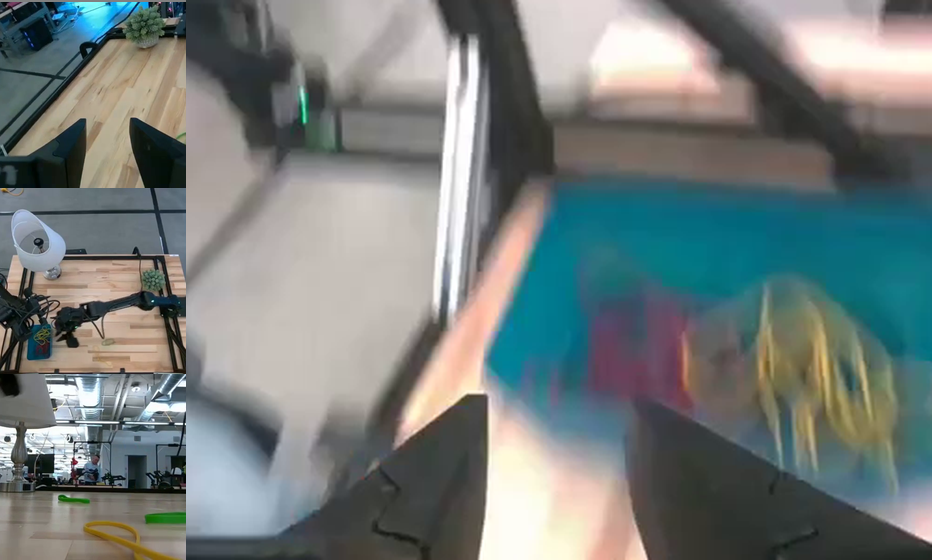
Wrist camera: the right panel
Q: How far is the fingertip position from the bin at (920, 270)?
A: 21.4 cm in a straight line.
